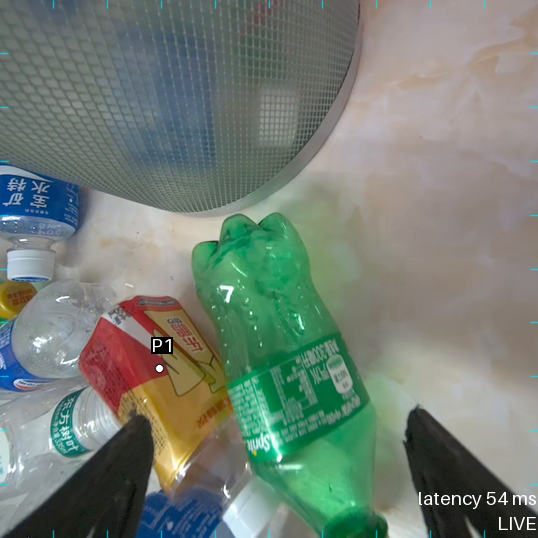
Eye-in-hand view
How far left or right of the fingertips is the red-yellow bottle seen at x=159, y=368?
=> 0.060 meters to the left or so.
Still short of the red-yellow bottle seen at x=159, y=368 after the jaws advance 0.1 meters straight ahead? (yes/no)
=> no
